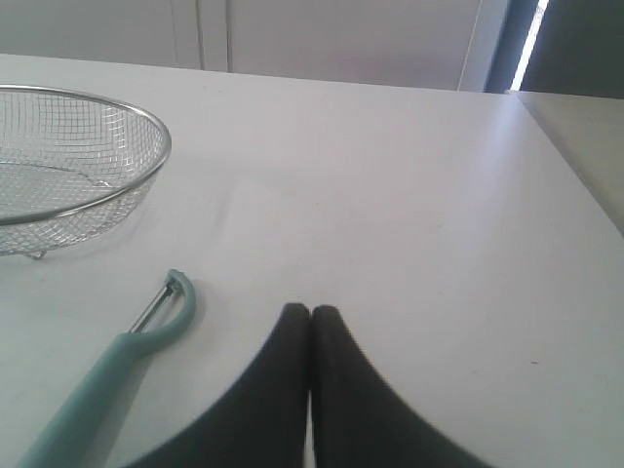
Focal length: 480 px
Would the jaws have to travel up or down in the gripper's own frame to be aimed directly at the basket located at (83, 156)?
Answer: Down
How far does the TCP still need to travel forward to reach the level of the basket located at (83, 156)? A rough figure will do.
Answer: About 36 centimeters
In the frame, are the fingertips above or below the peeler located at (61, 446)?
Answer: Above
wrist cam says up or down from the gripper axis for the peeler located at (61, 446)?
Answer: Down
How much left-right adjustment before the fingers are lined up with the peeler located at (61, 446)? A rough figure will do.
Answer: Left by 12 centimeters
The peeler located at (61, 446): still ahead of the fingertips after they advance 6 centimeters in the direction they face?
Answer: Yes
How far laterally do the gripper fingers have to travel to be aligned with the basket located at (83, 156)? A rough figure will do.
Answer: Left by 22 centimeters
